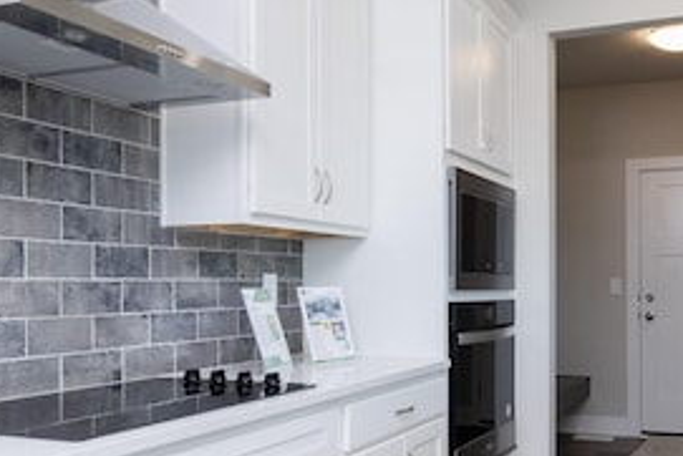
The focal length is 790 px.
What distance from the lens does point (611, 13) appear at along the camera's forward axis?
140 inches

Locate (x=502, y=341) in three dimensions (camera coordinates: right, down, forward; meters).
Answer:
(0.71, 0.50, 3.37)

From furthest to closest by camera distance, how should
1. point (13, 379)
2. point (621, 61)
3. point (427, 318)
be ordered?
point (621, 61) → point (427, 318) → point (13, 379)

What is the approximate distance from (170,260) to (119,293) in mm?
229

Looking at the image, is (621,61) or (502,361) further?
(621,61)

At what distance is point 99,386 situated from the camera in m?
2.22

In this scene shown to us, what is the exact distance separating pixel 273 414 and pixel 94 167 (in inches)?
34.2

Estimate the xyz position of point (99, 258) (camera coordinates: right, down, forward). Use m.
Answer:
(-0.64, 0.09, 2.28)

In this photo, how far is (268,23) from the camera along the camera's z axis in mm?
2462

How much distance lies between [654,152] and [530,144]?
2408mm

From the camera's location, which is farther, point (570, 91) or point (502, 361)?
point (570, 91)

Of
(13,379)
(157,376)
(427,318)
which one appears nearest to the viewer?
(13,379)

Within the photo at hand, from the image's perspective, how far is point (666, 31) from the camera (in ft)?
13.4

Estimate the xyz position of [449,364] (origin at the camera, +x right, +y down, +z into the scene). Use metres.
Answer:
(0.40, 0.50, 2.83)

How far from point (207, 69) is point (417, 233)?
1.19 meters

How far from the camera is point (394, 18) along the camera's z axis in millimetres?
3092

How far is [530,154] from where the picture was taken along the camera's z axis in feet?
12.0

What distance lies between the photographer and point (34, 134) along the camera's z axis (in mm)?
2113

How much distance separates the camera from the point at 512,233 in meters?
3.60

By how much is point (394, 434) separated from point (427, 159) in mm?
1055

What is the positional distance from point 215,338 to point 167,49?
3.60 feet

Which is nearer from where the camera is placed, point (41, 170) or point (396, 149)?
point (41, 170)

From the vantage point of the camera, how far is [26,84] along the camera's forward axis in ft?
6.89
